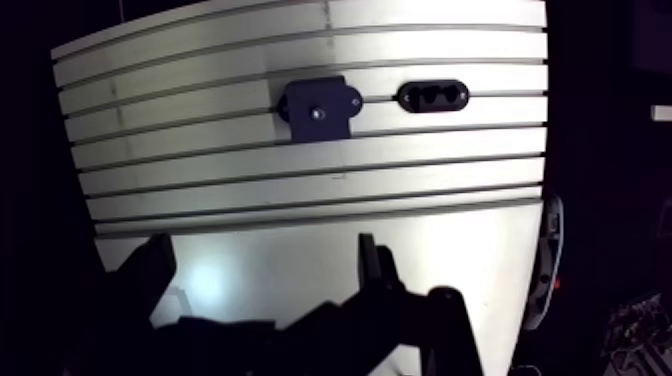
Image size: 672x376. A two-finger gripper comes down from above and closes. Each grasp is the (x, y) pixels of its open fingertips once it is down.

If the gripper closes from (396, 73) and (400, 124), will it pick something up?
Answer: No

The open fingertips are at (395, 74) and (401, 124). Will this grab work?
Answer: No

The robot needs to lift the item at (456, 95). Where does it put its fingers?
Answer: [[434, 76], [434, 121]]

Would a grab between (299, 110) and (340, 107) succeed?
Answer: No

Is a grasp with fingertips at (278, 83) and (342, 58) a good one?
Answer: No

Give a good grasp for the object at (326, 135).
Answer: [[285, 112], [354, 105]]

